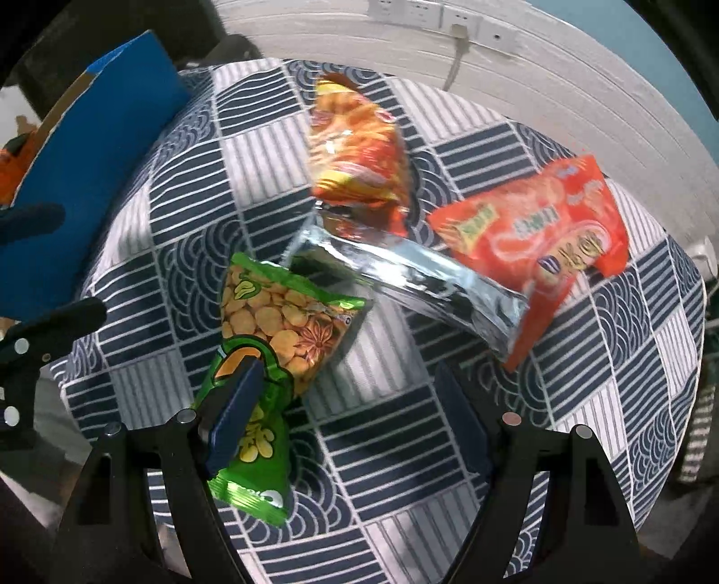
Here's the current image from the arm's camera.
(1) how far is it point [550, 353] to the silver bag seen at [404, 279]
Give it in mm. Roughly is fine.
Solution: 119 mm
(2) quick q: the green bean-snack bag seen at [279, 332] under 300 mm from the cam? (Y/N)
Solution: Y
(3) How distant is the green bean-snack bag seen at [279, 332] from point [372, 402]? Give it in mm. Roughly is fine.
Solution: 68 mm
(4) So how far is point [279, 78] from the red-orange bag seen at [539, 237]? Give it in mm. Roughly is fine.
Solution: 246 mm
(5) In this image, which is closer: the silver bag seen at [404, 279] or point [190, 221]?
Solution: The silver bag seen at [404, 279]
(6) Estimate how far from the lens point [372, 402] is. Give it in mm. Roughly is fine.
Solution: 151 mm
